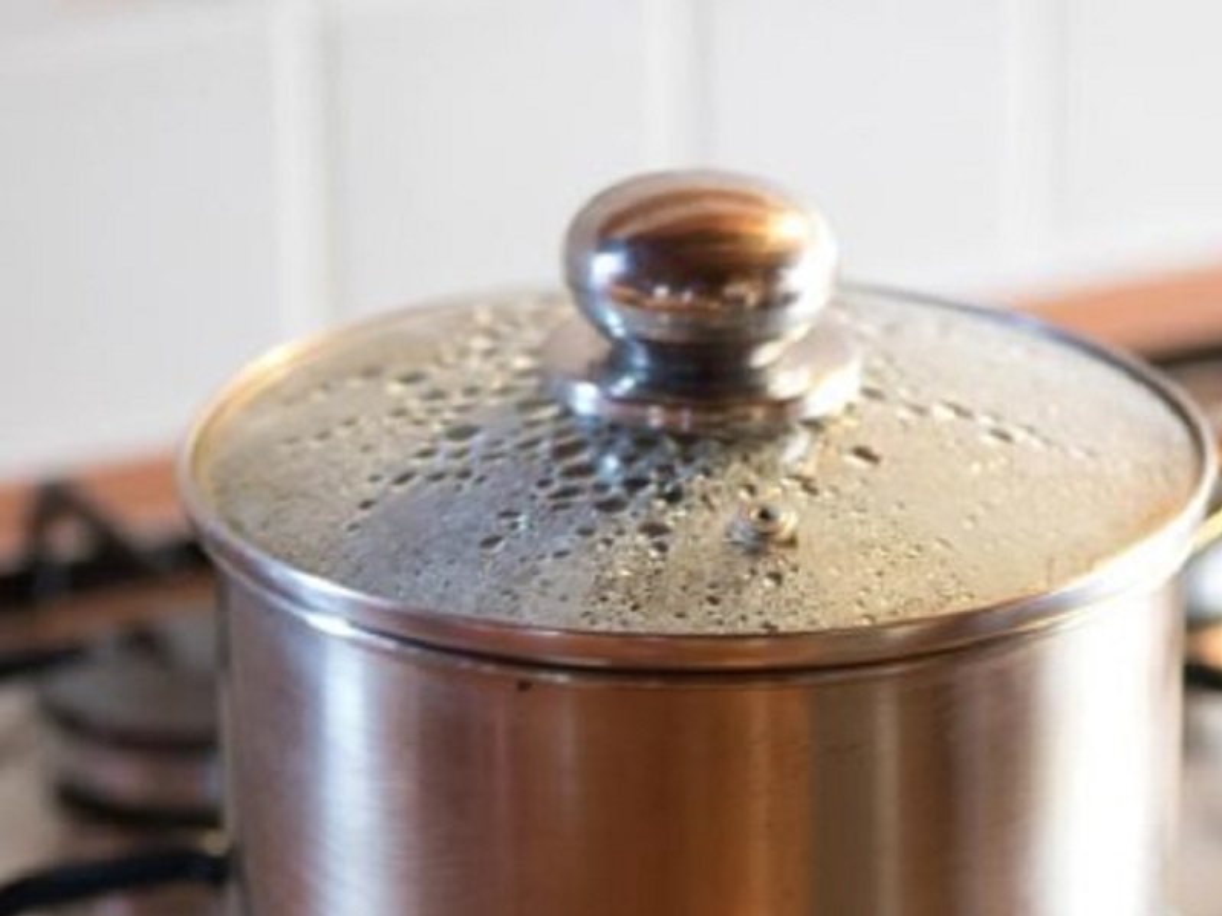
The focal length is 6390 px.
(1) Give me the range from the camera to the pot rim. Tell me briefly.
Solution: Approximately 103.9 centimetres.
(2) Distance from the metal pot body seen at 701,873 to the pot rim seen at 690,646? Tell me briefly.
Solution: Straight line: 4.2 centimetres.
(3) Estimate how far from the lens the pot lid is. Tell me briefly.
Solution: About 110.0 centimetres.
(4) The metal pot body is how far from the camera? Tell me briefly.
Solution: It's 105.8 centimetres away.
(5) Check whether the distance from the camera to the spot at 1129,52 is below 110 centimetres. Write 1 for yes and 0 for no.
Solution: 0
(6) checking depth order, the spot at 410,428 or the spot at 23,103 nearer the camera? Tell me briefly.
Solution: The spot at 410,428 is nearer.
